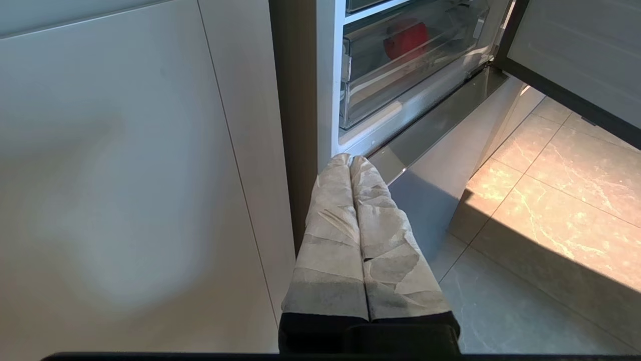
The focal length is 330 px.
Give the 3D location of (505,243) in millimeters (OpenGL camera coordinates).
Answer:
(755, -243, -1348)

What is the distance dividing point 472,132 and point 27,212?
0.74 metres

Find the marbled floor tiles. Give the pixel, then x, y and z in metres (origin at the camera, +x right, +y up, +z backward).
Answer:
(556, 200), at (1.085, -0.072, -1.510)

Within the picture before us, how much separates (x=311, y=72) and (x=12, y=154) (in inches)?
9.85

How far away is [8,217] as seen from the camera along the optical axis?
0.21 metres

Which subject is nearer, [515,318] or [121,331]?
[121,331]

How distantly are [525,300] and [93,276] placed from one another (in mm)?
1342

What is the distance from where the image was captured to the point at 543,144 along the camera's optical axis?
5.870 feet

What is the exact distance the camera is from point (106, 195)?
0.25m

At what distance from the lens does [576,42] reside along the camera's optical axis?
0.61 metres

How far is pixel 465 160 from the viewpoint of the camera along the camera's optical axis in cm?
82.0

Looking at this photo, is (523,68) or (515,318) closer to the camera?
(523,68)

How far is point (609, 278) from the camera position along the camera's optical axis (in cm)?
123.5

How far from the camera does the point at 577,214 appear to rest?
4.750 ft

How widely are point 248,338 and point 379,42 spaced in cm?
53.5

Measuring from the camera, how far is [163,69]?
9.22 inches

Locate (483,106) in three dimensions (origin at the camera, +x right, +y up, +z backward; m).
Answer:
(0.335, 0.163, -0.679)

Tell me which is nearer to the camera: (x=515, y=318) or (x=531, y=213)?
(x=515, y=318)
